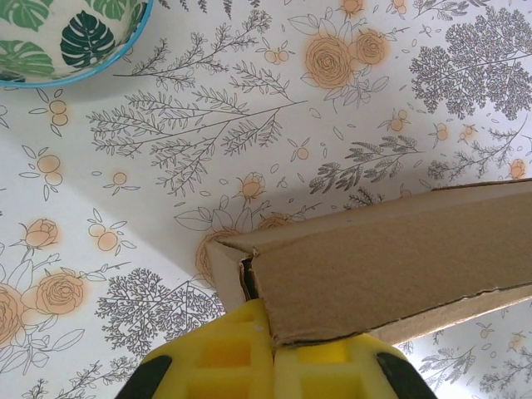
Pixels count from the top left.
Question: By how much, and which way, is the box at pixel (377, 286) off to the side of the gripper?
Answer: right 0.027 metres

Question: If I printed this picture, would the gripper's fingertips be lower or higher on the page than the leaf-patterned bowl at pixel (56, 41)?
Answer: lower

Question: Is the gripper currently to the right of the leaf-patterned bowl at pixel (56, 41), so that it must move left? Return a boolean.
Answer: true

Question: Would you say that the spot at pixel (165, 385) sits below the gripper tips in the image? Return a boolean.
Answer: true

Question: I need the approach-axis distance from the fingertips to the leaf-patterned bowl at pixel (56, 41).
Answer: 0.151 metres

